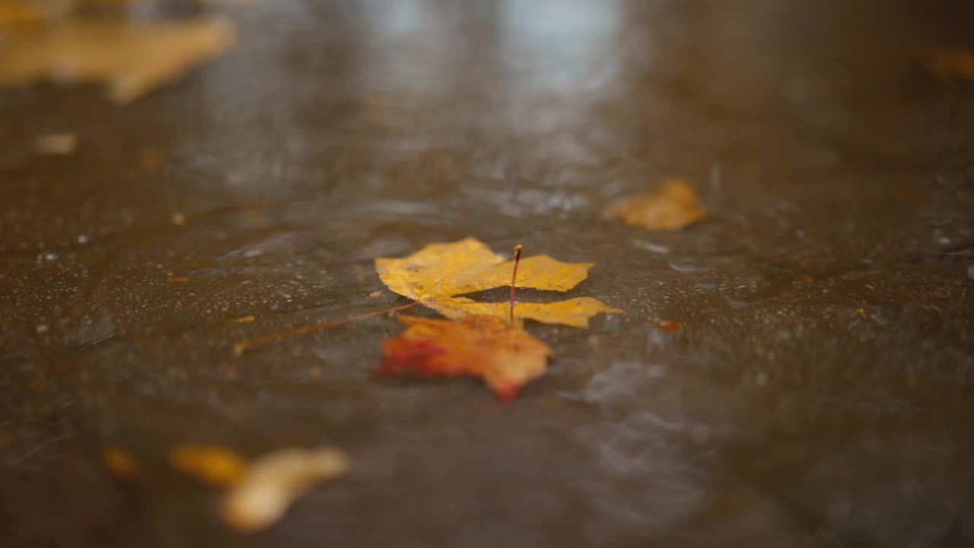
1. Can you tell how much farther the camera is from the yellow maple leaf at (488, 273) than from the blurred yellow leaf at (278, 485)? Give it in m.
The yellow maple leaf at (488, 273) is farther by 0.108 m.
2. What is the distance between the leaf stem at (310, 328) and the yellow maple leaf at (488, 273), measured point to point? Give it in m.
0.079 m
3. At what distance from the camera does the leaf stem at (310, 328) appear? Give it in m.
That's 0.398 m.
